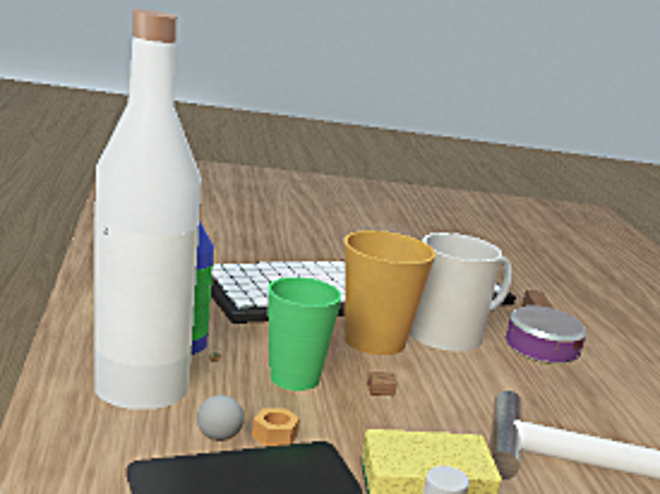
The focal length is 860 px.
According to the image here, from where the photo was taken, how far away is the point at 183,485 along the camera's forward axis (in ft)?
1.998

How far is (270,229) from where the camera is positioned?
1188 mm

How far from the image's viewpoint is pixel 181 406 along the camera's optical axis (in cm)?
72.7

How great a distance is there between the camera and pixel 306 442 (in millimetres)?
680

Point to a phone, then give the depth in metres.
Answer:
(238, 485), 0.615 metres

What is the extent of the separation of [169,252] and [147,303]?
44mm

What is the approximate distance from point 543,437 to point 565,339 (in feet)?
0.660

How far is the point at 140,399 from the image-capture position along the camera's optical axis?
2.336ft

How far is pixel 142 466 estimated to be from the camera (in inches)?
24.65

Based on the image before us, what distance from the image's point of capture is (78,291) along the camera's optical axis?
3.016 feet

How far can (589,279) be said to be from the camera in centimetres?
117.3

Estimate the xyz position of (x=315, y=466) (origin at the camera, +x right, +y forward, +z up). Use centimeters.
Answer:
(-1.1, 64.9, -16.7)

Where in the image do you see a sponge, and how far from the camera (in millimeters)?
(414, 454), 639 millimeters

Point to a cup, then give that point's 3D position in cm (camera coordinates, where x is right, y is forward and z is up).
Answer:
[382,288], at (5.1, 82.9, -4.0)

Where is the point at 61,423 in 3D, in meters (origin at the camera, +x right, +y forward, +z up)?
(-0.206, 0.683, -0.137)

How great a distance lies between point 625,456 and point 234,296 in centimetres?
43.2
